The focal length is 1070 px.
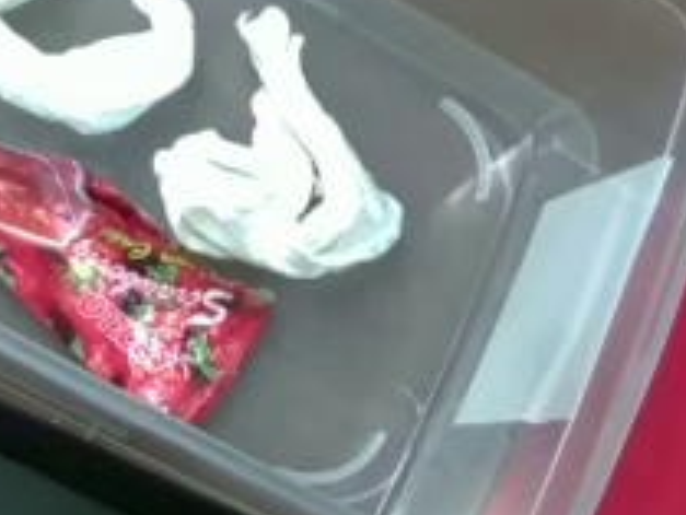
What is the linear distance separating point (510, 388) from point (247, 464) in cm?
8.7

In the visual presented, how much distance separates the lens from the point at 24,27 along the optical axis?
33.8 centimetres

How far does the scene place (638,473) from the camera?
37.4 cm

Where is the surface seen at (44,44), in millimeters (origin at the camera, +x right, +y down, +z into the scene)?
(-98, -70, 339)

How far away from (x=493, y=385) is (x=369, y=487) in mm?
53

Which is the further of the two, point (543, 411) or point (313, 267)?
point (313, 267)

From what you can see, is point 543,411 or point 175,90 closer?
point 543,411

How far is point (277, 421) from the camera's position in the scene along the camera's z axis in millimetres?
335

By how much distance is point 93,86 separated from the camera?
1.049ft

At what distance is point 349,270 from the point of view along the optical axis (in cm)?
35.7

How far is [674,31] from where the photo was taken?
12.46 inches

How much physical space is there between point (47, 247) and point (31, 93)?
0.155 ft

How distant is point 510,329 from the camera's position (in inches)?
13.16

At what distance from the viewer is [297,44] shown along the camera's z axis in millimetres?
350

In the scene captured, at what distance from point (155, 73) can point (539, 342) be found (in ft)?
0.46

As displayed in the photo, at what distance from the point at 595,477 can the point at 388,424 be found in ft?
0.34

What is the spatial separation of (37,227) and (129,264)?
30mm

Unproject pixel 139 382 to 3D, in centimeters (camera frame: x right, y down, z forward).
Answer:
(-6.1, 3.7, 31.4)

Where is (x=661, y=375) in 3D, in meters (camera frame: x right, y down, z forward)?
(0.110, 0.041, 0.387)

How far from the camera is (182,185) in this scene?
0.33m
